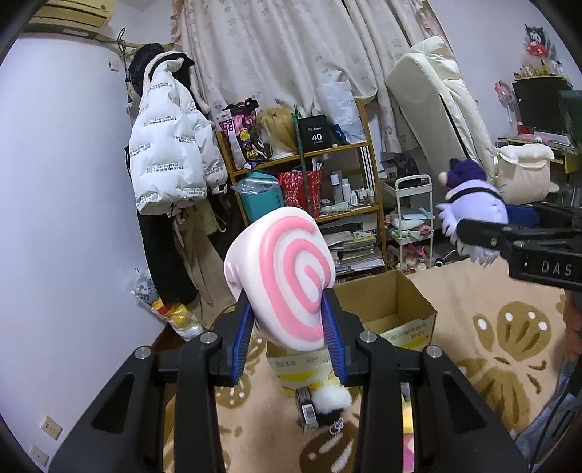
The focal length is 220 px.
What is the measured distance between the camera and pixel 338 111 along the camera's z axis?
0.927 m

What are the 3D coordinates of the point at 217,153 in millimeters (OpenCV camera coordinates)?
(-307, -364, 900)

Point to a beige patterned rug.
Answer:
(491, 328)

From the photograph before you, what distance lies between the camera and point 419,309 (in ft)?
0.985

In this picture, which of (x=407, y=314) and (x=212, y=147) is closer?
(x=407, y=314)

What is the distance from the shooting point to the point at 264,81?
101.8 cm

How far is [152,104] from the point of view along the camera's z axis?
0.653 meters

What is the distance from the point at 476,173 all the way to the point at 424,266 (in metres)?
1.095

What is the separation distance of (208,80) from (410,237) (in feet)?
4.449

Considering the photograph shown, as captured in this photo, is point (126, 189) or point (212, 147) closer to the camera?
point (212, 147)

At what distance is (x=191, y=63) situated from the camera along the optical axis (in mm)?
828

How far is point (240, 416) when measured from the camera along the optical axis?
0.941 feet

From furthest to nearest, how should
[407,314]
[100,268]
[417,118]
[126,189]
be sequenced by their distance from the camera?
[126,189], [417,118], [100,268], [407,314]

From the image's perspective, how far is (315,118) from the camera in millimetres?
941

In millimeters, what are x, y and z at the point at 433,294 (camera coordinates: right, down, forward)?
(337, 134, 428)

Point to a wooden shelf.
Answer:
[349, 214]

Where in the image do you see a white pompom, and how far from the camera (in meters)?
(331,398), 0.246 meters

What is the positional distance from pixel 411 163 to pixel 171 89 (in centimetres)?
108.2

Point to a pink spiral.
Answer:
(280,277)

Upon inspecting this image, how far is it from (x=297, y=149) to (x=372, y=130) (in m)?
0.528

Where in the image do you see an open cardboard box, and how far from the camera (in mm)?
(393, 309), 406 mm

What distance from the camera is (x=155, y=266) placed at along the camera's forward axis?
0.877 m

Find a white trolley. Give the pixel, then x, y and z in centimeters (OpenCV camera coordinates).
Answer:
(414, 218), at (61.3, -8.8, 96.1)
